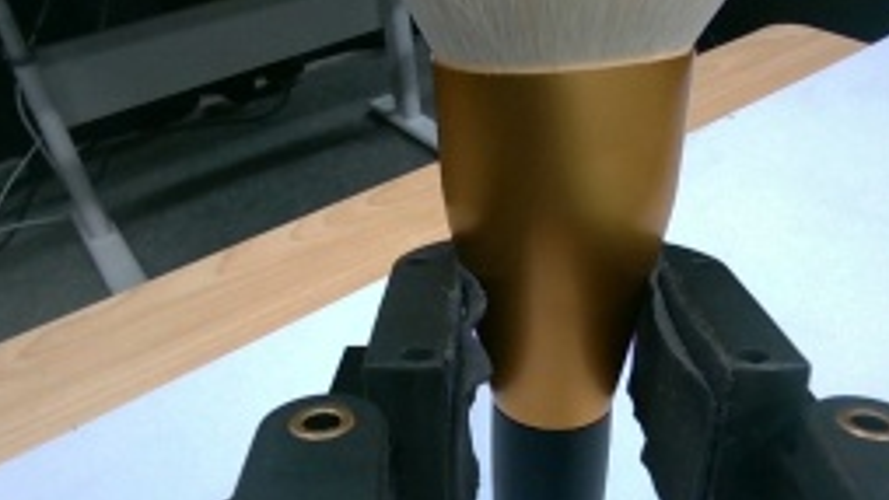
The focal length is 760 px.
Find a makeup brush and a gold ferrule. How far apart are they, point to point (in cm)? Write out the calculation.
Makeup brush: at (561, 5), depth ≈ 7.8 cm
Gold ferrule: at (561, 138), depth ≈ 8.6 cm
Gap in the image plane ≈ 1.2 cm
Depth gap = 8.6 − 7.8 = 0.8 cm
Total distance = √(gap in the image plane² + depth gap²) = √(1.2² + 0.8²) = 1.4 cm
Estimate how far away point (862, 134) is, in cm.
41.4
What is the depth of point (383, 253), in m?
0.371
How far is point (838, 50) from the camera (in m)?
0.546
